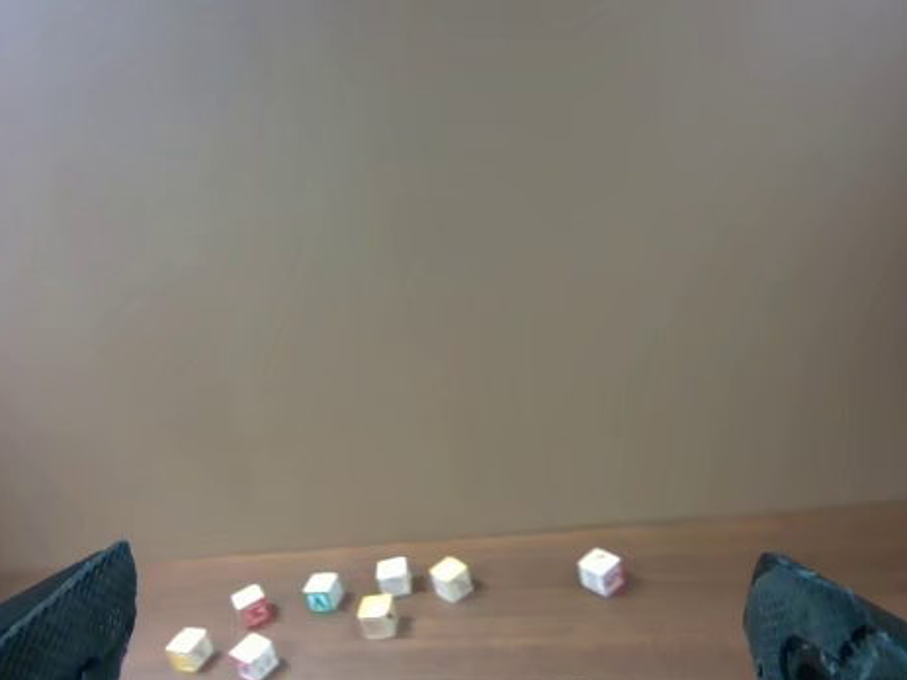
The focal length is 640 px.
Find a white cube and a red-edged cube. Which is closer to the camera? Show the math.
White cube: at (601, 575), depth ≈ 62.0 cm
Red-edged cube: at (249, 602), depth ≈ 70.5 cm
Depths: 62.0 < 70.5
Answer: white cube
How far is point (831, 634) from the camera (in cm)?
7.5
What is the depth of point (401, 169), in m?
0.641
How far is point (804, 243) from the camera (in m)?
0.595
